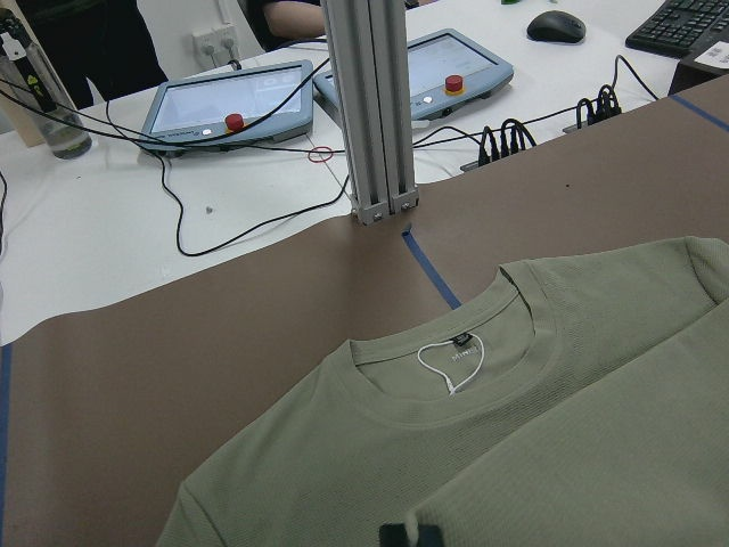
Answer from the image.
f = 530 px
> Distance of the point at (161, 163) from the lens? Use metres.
0.880 metres
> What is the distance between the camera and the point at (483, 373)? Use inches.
16.7 inches
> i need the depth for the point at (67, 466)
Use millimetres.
412 millimetres
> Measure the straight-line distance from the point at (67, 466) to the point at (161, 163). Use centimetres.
58.5 centimetres
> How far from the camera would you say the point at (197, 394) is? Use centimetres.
44.4 centimetres
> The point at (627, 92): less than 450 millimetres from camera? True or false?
False
